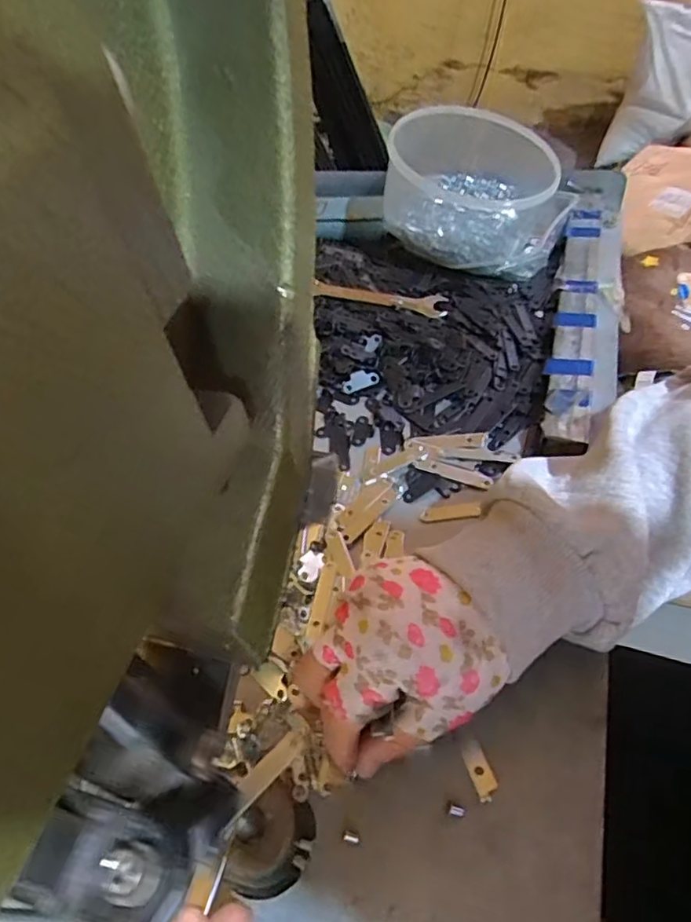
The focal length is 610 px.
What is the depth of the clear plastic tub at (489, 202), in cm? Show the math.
Edge pixels: (382, 197), (573, 197)
True span ≈ 17.4 cm
Span in pixels = 573 − 382 = 191 px
Distance from the camera = focal length × true span / span in pixels = 610 × 17.4 / 191 = 55.6 cm
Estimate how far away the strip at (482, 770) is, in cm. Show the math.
Edge pixels: (467, 738), (491, 800)
True span ≈ 3.2 cm
Span in pixels = √((491 − 467)² + (800 − 738)²) = 66 px
Distance from the camera = focal length × true span / span in pixels = 610 × 3.2 / 66 = 29.6 cm
